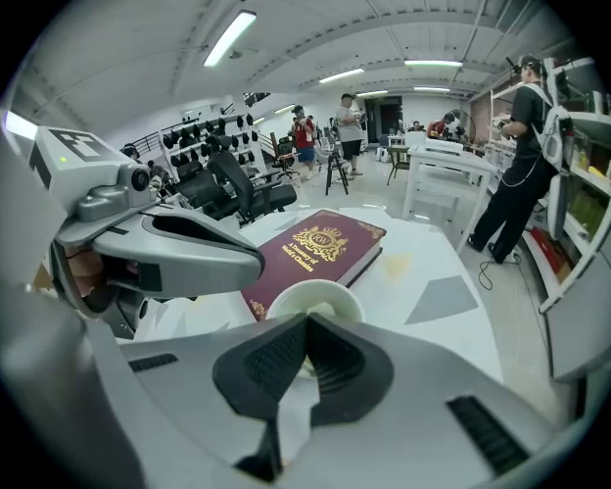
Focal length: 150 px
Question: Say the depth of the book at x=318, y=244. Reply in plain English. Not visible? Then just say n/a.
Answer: That's 0.22 m.

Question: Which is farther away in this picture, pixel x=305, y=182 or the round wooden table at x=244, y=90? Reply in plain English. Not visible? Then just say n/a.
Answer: n/a

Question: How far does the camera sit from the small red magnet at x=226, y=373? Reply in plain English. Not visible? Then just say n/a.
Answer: n/a

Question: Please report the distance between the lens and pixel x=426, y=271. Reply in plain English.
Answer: 0.19 m from the camera.

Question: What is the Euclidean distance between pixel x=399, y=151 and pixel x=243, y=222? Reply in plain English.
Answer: Close to 2.58 m.

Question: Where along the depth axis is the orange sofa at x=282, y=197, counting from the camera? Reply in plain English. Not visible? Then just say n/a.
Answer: n/a

